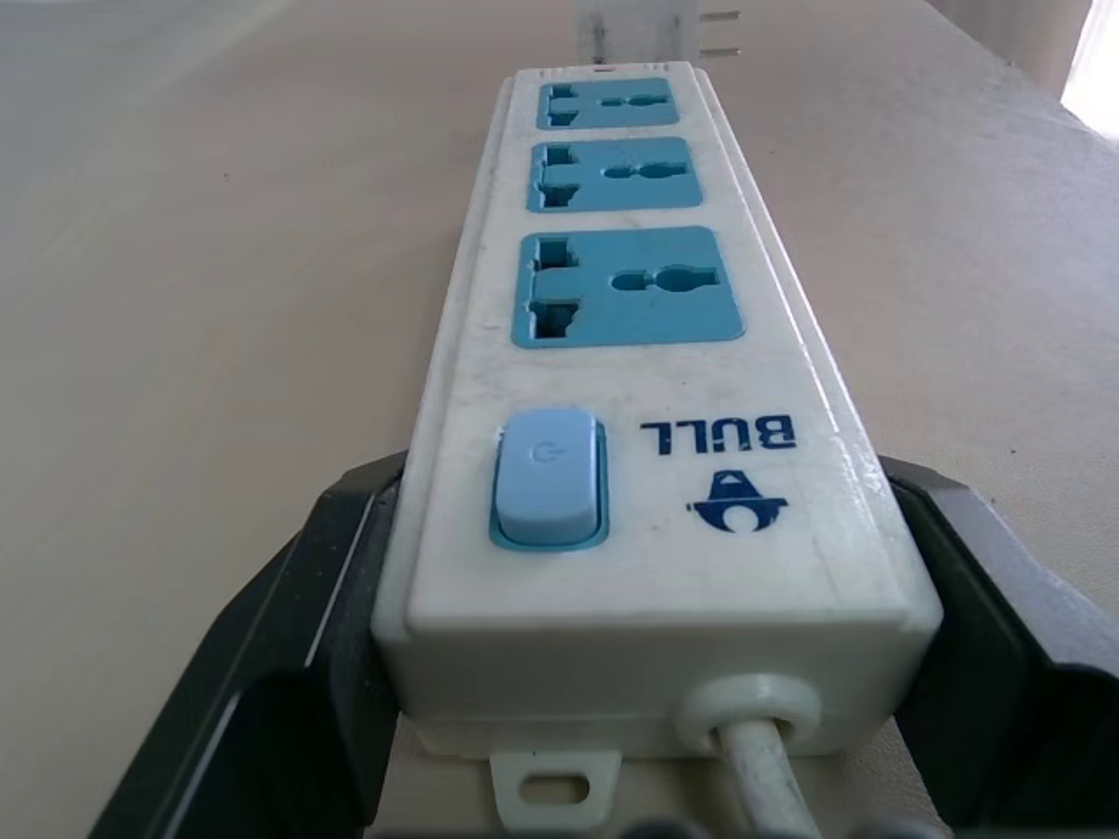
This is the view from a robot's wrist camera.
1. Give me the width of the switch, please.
~1.0 centimeters.
